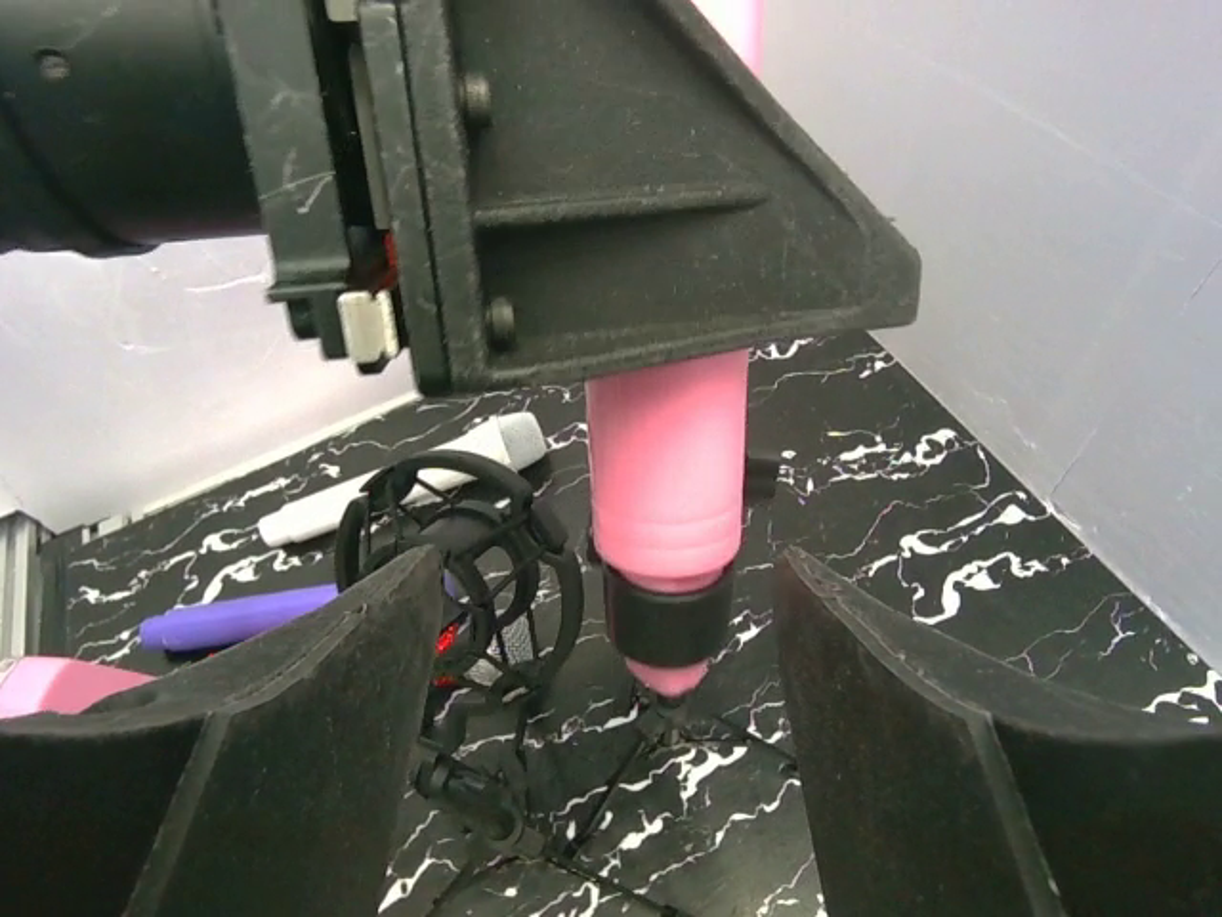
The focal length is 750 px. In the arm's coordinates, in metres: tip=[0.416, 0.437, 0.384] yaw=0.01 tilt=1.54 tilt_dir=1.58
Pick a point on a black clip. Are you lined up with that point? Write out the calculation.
Black clip: pixel (661, 621)
Going straight down, the gripper lands at: (604, 565)
Error right in the image ≈ 0.010 m
Error up in the image ≈ -0.005 m
Image right, in the arm's axes = (cos(yaw), sin(yaw)) = (cos(0.01), sin(0.01)) = (1.000, 0.010)
Image up, in the arm's axes = (-sin(yaw), cos(yaw)) = (-0.010, 1.000)
Move = error right · image right + error up · image up = 0.010 · (1.000, 0.010) + (-0.005) · (-0.010, 1.000) = (0.010, -0.005) m
Target = tip + move = (0.416, 0.437) + (0.010, -0.005) = (0.426, 0.432) m
Distance to move = √(0.010² + (-0.005)²) = 0.011 m
Lined up (within 0.02 m)? 0.011 < 0.02, so yes
